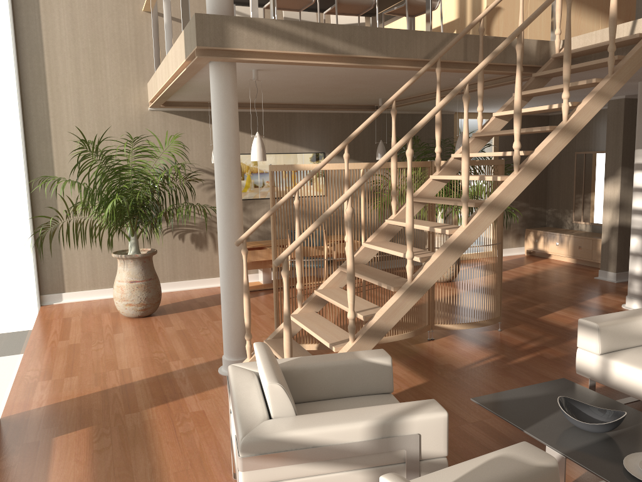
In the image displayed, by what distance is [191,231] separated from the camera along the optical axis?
24.5 ft

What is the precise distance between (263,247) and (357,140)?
7.24 ft

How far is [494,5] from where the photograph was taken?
4647mm

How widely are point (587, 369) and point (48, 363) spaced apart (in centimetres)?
425

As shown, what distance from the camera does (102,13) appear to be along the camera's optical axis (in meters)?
6.76

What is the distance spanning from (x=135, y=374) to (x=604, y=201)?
626 centimetres

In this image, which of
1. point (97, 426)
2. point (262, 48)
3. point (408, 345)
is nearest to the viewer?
point (97, 426)

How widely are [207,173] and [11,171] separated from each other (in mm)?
2586

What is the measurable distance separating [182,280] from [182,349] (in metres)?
2.56

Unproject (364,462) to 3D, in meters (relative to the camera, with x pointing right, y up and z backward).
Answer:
(0.18, -0.92, -2.31)

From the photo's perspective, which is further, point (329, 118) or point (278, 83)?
point (329, 118)

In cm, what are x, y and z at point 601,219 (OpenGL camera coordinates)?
(441, 34, -874)

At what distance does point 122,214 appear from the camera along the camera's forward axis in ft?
19.4

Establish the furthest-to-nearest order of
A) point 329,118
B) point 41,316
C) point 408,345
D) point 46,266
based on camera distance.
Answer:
point 329,118, point 46,266, point 41,316, point 408,345

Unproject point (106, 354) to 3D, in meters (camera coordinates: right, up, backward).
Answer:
(-1.92, -1.02, -4.96)

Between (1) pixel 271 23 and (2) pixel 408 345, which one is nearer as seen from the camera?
(1) pixel 271 23

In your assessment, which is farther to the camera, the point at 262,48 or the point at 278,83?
the point at 278,83

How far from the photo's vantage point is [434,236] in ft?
16.5

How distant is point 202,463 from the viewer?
10.2 feet

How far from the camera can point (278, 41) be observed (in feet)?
13.5

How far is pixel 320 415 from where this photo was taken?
2371mm

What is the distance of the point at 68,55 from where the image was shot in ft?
21.9

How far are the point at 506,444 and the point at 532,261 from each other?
6.27 meters
